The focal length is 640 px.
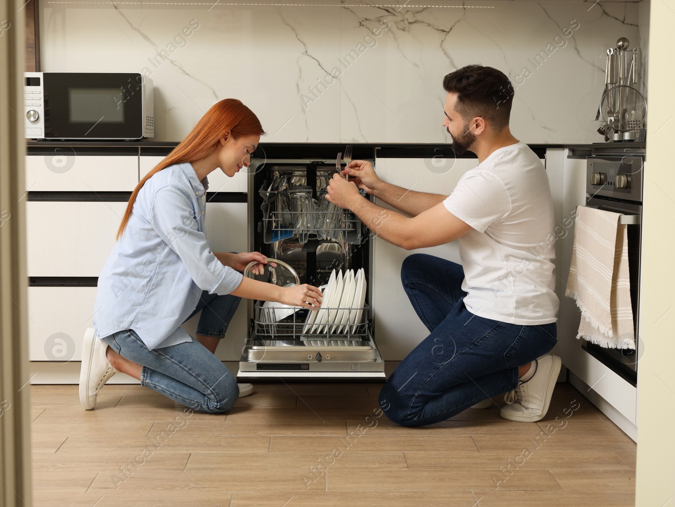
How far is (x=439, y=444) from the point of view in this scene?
1.91 m

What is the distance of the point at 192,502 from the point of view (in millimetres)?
1546

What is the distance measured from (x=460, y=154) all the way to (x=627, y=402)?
97cm

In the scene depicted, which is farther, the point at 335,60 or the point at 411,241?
the point at 335,60

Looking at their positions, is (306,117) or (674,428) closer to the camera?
(674,428)

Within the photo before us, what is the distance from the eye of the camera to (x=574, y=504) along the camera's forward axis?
1.55m

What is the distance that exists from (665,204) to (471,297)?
107 cm

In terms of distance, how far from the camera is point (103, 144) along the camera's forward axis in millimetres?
2307

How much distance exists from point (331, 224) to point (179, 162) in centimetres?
58

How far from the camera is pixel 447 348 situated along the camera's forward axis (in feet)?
6.60

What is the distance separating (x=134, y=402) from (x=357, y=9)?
5.92 feet

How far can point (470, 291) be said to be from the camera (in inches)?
81.2

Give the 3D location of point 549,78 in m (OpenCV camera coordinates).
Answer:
(0.91, -0.75, 2.71)

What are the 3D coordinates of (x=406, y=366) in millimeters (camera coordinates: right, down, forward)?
(224, 368, 2066)

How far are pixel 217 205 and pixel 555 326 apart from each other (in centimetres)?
126

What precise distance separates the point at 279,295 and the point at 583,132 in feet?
5.24

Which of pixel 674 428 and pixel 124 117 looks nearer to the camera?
pixel 674 428

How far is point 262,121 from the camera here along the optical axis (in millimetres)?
2717

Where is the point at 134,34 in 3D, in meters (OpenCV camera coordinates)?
(-0.86, -0.93, 2.70)

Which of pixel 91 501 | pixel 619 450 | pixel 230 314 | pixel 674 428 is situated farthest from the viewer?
pixel 230 314

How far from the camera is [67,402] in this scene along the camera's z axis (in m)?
2.28

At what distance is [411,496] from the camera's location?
1.58 m

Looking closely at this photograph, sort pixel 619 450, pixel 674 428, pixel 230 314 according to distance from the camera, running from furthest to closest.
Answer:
pixel 230 314
pixel 619 450
pixel 674 428
